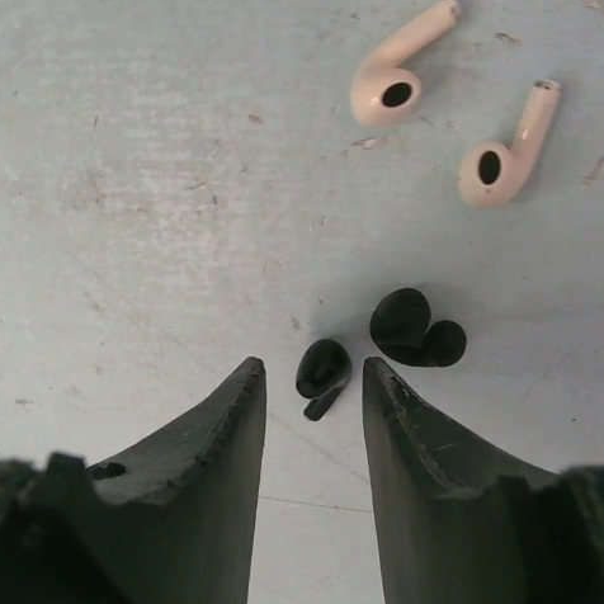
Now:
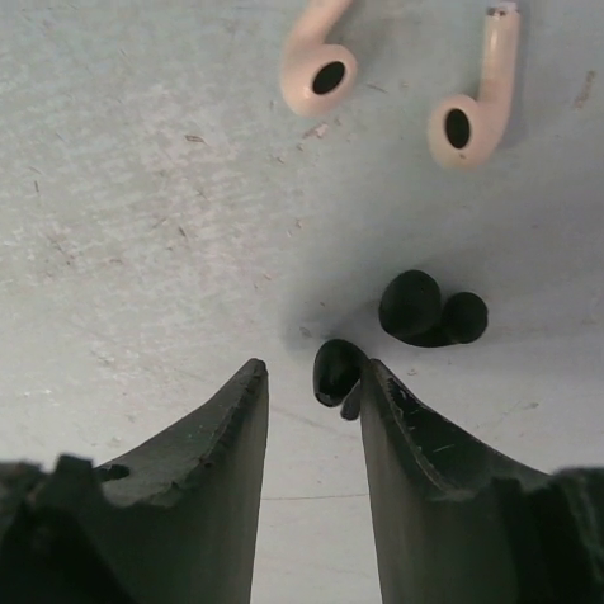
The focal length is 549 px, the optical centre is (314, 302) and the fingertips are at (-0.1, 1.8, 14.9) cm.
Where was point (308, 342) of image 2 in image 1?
[296, 335]
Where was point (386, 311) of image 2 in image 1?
[379, 319]
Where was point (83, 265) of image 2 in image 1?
[110, 206]
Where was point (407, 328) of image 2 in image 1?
[395, 338]
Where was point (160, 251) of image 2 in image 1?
[188, 212]
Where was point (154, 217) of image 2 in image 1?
[194, 179]
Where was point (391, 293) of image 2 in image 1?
[388, 304]
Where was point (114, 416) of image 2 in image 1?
[83, 364]
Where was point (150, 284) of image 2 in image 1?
[167, 241]
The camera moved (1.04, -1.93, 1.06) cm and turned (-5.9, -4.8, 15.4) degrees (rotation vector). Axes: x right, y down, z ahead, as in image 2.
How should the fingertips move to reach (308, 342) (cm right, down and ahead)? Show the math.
Same point in image 1: (296, 335)
Lens distortion: small
Without the rotation = (296, 335) rotated by (5.9, 4.8, -15.4) degrees = (343, 277)
Disparity in y = 277 − 342 = -65 px
Pixels from centre = 277 − 302 = -25 px
Depth = (focal length × move down − pixels from centre × move ahead) / disparity = (549 × (-1.93) − (-25) × 1.06) / (-65) = (-1059.57 − (-26.5)) / (-65) = -1033.07 / (-65) = 15.9 cm
Right of the camera = (x − centre x) × depth / focal length = (308 − 314) × 15.9 / 549 = -0.2 cm
Down from the camera = (y − centre y) × depth / focal length = (342 − 302) × 15.9 / 549 = 1.2 cm
Offset = (right, down, depth) − fingertips = (-0.2, 1.2, 15.9) − (-0.1, 1.8, 14.9) = (-0.1, -0.6, 1.0) cm
Between the fingers? maybe
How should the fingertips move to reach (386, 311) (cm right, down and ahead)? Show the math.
Same point in image 1: (379, 319)
Lens distortion: small
Without the rotation = (379, 319) rotated by (5.9, 4.8, -15.4) degrees = (421, 238)
Disparity in y = 238 − 311 = -73 px
Pixels from centre = 238 − 302 = -64 px
Depth = (focal length × move down − pixels from centre × move ahead) / disparity = (549 × (-1.93) − (-64) × 1.06) / (-73) = (-1059.57 − (-67.84)) / (-73) = -991.73 / (-73) = 13.6 cm
Right of the camera = (x − centre x) × depth / focal length = (386 − 314) × 13.6 / 549 = 1.8 cm
Down from the camera = (y − centre y) × depth / focal length = (311 − 302) × 13.6 / 549 = 0.2 cm
Offset = (right, down, depth) − fingertips = (1.8, 0.2, 13.6) − (-0.1, 1.8, 14.9) = (1.9, -1.6, -1.3) cm
Between the fingers? no
